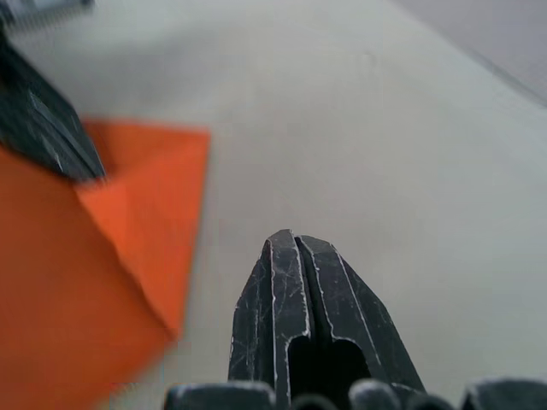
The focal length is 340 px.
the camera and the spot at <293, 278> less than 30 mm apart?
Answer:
No.
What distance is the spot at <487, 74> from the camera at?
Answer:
Depth: 26.2 cm.
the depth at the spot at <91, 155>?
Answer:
14.4 cm from the camera.
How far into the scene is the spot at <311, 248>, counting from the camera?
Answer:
7.9 cm, roughly.
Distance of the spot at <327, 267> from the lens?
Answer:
The depth is 7.2 cm.
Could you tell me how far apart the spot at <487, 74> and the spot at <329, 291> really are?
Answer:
Looks like 27.9 cm.
